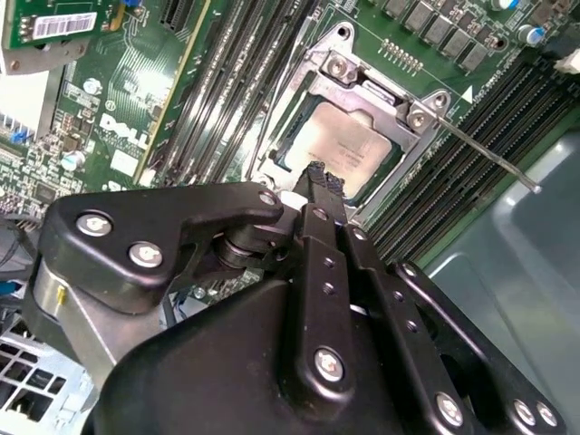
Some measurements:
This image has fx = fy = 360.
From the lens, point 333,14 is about 6.1 in away.
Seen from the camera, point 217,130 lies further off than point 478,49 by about 1.2 in.
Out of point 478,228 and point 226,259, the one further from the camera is point 478,228.
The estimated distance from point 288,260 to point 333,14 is 4.4 in.
